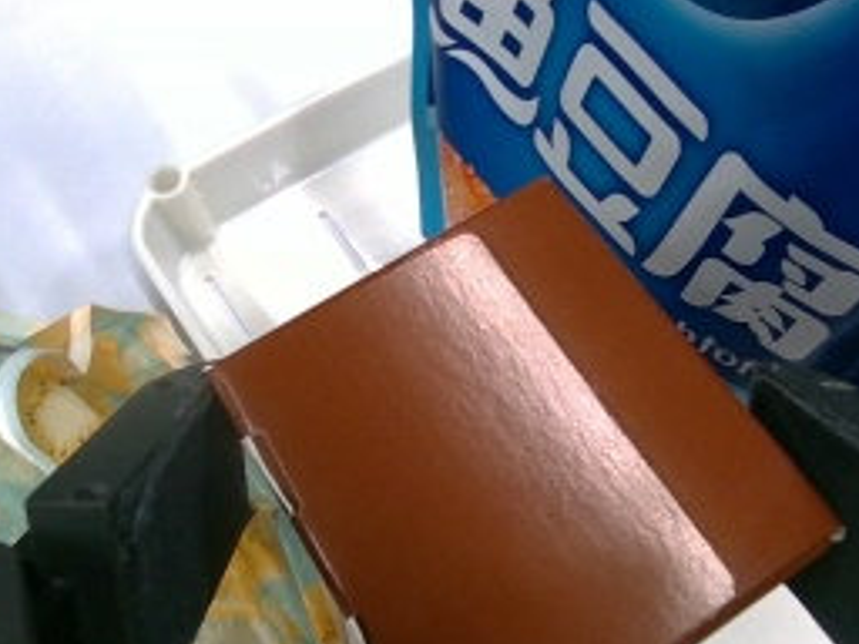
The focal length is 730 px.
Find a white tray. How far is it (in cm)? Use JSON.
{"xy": [266, 226], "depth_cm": 31.2}
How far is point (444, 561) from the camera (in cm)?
7.8
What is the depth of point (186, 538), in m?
0.080
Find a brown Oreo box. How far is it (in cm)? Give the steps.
Pixel: (545, 491)
Edges: (334, 587), (710, 372)
Span in the image = √((710 - 334)² + (587 - 372)²) = 433 px
Real span ≈ 4.9 cm
Depth = focal length · real span / span in the image = 730 · 4.9 / 433 = 8.3 cm
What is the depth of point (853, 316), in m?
0.129
